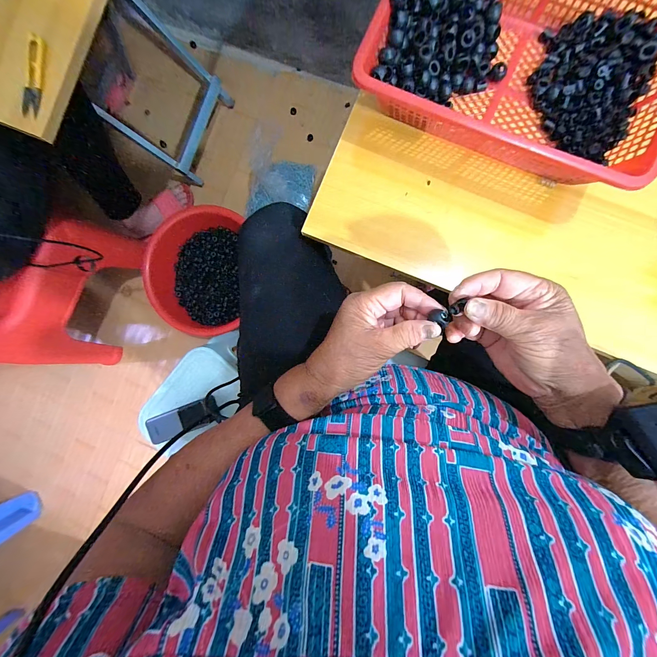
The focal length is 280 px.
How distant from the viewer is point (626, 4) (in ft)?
0.953

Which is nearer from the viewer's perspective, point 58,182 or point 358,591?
point 358,591

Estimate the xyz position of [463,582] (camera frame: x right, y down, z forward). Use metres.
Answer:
(0.064, 0.122, 0.134)

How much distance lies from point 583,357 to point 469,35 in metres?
0.357

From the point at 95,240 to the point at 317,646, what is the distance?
104.0 cm

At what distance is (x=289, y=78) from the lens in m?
0.867

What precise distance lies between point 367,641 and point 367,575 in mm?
23

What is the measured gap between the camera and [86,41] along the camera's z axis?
38.9cm

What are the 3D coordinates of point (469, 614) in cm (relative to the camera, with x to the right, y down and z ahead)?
(6.3, 12.7, 12.4)

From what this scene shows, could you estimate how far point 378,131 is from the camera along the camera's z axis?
0.347 metres

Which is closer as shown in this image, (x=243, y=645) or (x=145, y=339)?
(x=243, y=645)

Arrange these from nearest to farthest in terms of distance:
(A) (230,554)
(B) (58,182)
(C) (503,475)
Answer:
(A) (230,554) < (C) (503,475) < (B) (58,182)

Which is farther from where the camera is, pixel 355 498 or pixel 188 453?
pixel 188 453

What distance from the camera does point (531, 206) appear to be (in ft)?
1.082

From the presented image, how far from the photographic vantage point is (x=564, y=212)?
0.328 metres

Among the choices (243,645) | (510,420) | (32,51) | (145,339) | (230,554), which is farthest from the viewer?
(145,339)

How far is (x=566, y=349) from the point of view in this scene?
0.207 metres

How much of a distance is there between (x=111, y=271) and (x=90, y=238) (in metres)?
0.117

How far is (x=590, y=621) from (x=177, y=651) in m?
0.175

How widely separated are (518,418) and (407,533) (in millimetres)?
209

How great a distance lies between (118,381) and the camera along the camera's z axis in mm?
883

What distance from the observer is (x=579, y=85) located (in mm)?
305

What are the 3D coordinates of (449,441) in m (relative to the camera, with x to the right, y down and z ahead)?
(0.091, 0.085, 0.211)
